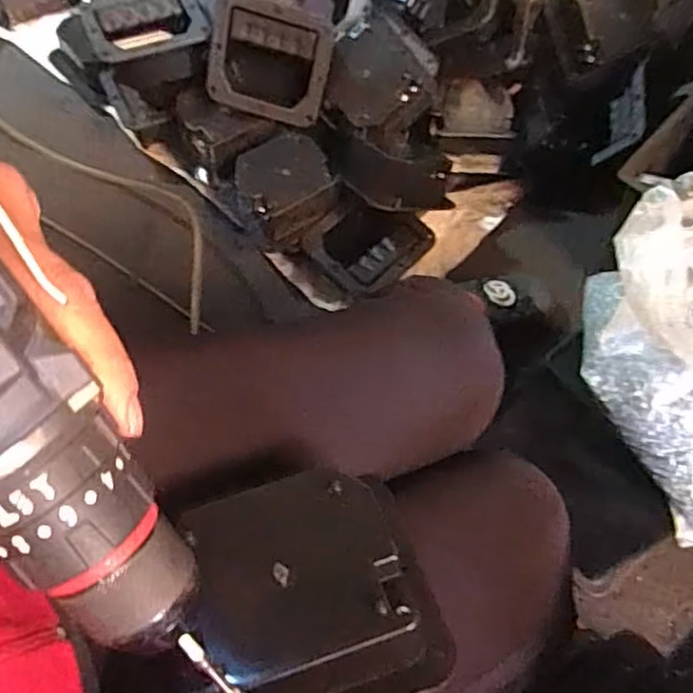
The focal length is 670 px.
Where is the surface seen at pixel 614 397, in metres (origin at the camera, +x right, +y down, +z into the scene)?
(0.218, 0.043, 0.545)

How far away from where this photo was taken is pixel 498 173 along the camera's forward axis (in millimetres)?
991

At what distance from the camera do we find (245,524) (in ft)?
1.123

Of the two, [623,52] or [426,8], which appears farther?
[623,52]

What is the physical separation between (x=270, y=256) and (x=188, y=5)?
0.348 m

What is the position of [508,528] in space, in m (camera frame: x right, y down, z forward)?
(0.101, 0.114, 0.410)

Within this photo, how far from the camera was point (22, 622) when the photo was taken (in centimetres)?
29.0

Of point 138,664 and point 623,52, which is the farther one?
point 623,52

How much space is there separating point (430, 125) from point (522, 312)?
11.77 inches

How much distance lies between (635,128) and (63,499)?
3.254 ft

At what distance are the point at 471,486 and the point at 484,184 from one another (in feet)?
2.308

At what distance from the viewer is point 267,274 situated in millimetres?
972

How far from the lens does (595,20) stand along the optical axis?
40.02 inches

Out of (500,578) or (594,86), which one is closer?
(500,578)

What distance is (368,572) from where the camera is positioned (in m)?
0.320

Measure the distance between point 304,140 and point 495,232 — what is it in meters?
0.307

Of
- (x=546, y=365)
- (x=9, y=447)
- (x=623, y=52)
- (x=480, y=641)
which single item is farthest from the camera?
(x=623, y=52)

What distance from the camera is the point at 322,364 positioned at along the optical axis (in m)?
0.427

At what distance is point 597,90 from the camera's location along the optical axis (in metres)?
1.019

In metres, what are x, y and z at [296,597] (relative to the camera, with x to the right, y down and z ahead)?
(-0.024, 0.122, 0.315)

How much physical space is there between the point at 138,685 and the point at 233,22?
79.3 centimetres

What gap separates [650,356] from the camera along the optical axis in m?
0.534

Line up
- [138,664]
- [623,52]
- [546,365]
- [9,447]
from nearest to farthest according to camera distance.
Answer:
1. [9,447]
2. [138,664]
3. [546,365]
4. [623,52]
